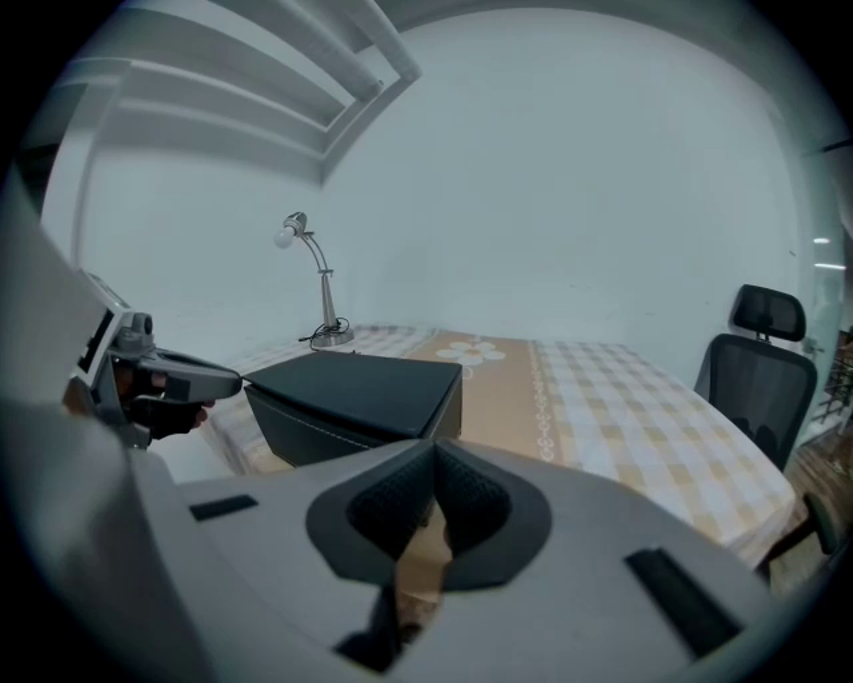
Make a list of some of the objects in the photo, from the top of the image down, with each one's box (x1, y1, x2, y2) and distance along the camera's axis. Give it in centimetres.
silver desk lamp: [275, 212, 355, 348]; 64.7 cm
black leather box: [245, 352, 462, 466]; 12.7 cm

